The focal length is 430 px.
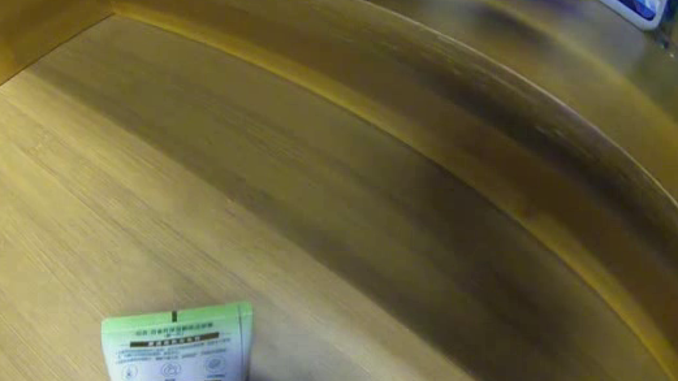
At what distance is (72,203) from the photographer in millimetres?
163

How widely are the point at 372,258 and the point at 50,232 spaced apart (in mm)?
141

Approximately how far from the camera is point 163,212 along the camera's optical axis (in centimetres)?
17.0

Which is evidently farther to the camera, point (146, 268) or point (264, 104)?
point (264, 104)

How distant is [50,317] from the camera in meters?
0.131

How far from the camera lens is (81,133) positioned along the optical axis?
7.43 inches

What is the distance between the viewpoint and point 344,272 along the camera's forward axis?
0.563 feet

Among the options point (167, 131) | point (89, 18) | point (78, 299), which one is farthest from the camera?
point (89, 18)

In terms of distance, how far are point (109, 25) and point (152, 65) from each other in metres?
0.066

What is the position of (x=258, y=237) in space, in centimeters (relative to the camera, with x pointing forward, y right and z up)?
(17.2, -3.3, -2.2)

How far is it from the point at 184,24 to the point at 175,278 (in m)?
0.180

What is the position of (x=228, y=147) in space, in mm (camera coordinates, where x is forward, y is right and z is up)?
(198, -51, 24)

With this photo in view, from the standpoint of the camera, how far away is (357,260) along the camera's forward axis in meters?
0.176

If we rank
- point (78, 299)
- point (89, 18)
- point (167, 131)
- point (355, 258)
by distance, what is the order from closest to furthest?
point (78, 299) → point (355, 258) → point (167, 131) → point (89, 18)

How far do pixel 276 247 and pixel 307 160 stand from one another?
0.177 ft

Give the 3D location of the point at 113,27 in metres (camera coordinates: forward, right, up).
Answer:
(0.243, -0.136, 0.136)

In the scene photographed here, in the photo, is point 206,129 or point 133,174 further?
point 206,129

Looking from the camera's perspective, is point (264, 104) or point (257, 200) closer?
point (257, 200)

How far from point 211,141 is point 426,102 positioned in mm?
104

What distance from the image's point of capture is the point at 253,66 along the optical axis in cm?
23.4

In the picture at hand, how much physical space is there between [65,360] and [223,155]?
0.126m

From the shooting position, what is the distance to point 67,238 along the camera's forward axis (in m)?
0.153

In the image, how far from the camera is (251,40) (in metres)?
0.221
